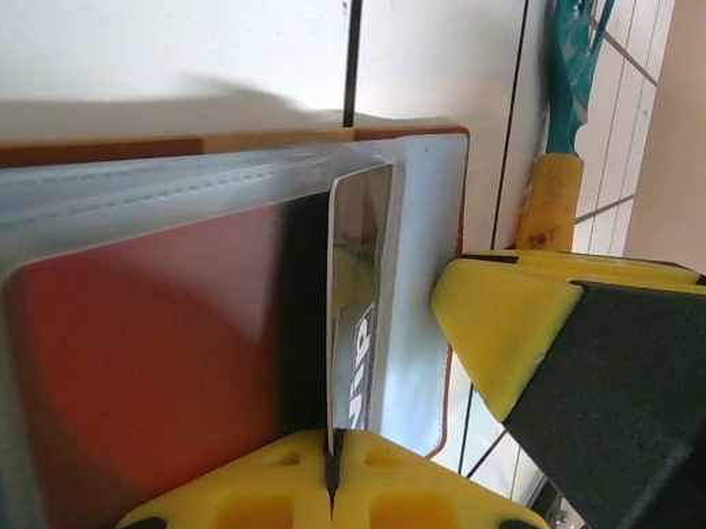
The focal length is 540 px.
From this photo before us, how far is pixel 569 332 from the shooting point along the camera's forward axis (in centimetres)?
11.4

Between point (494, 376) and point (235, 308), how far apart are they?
0.226 ft

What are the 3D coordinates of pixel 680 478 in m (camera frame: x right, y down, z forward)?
(0.067, 0.044, 0.113)

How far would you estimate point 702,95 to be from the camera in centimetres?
52.1

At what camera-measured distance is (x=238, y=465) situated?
0.08 meters

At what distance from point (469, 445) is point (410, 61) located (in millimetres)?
166

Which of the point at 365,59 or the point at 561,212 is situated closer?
the point at 365,59

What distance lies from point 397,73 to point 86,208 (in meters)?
0.08

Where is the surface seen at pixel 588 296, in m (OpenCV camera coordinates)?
(0.048, 0.007, 0.113)

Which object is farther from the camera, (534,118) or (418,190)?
(534,118)

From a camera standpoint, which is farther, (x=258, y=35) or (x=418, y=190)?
(x=418, y=190)

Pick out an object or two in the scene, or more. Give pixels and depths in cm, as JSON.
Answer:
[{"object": "red card", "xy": [151, 369], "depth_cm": 6.7}, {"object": "grey card", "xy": [361, 301], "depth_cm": 10.9}]

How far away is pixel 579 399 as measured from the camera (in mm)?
115

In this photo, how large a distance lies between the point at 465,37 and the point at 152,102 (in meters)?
0.10

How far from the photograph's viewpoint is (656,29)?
42.5 centimetres

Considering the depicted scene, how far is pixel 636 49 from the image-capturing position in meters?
0.37

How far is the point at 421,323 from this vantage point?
145 mm

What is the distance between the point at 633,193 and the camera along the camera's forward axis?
50.7cm
